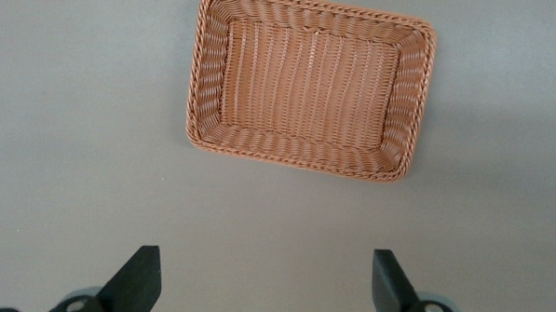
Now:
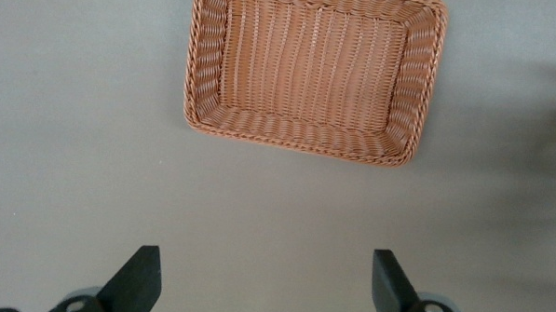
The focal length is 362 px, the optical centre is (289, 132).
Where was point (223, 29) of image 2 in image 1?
[225, 51]
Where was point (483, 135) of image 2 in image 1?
[475, 151]
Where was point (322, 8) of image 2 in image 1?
[318, 32]
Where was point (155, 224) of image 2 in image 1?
[157, 241]
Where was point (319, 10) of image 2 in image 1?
[316, 34]
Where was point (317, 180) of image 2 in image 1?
[314, 196]
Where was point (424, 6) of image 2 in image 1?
[414, 30]
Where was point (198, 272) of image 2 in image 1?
[198, 288]
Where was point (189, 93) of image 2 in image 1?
[191, 112]
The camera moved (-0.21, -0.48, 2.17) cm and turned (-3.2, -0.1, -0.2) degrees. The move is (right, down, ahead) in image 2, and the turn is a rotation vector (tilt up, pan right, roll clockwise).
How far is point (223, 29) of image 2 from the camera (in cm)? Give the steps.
Same point in image 1: (225, 51)
Lens distortion: small
With the camera's turn undone = (225, 51) rotated by (3.2, 0.1, 0.2) degrees = (225, 29)
Disparity in x = 225 - 223 = 2 px, too small to triangulate
Depth ≈ 55.2 cm
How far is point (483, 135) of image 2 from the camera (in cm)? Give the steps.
Same point in image 1: (475, 151)
Lens distortion: small
With the camera's turn undone = (475, 151) rotated by (3.2, 0.1, 0.2) degrees = (476, 131)
Disparity in x = 476 - 483 = -7 px, too small to triangulate
Depth ≈ 57.9 cm
